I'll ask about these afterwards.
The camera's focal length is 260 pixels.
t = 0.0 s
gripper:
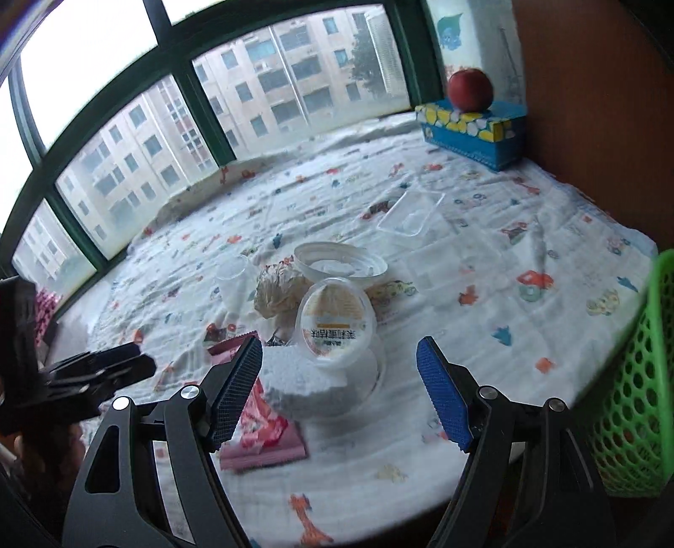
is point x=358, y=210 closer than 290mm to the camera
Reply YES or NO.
NO
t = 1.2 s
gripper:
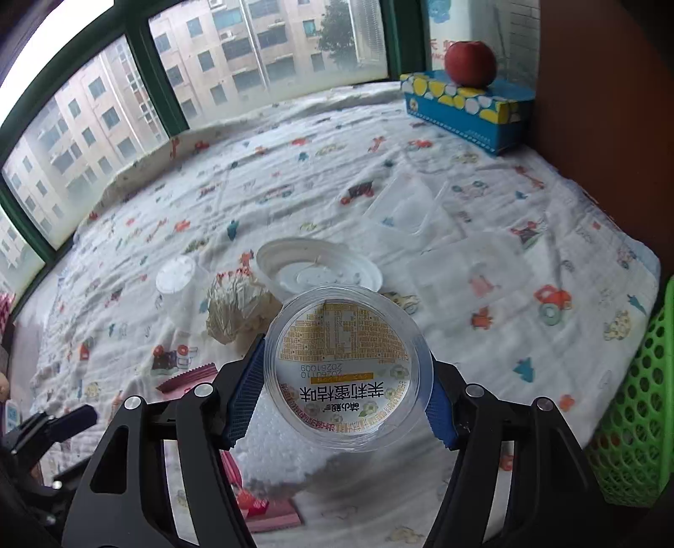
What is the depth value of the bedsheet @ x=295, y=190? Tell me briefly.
The z-distance from the camera to the bedsheet @ x=295, y=190 is 318mm.
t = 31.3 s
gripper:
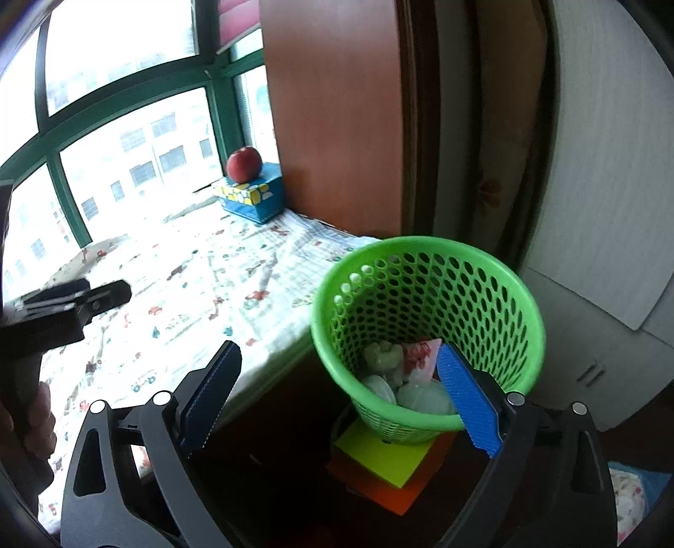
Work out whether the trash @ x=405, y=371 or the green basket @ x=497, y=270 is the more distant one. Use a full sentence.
Seen from the camera, of the trash @ x=405, y=371 and the green basket @ x=497, y=270 the further one is the trash.
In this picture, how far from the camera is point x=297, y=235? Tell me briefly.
Looking through the camera, point x=297, y=235 is about 492mm away.
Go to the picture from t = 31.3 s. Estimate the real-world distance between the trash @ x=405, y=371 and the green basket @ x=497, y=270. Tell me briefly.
Straight-line distance, the trash @ x=405, y=371 to the green basket @ x=497, y=270: 212mm.
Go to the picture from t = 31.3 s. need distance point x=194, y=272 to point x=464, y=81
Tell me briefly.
Taking depth into account, point x=194, y=272 and point x=464, y=81 are 682mm apart.
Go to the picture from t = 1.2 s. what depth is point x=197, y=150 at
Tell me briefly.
The estimated depth of point x=197, y=150 from the camera is 486mm.
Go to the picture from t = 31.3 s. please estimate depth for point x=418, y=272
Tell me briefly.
Point x=418, y=272 sits 385mm from the camera.
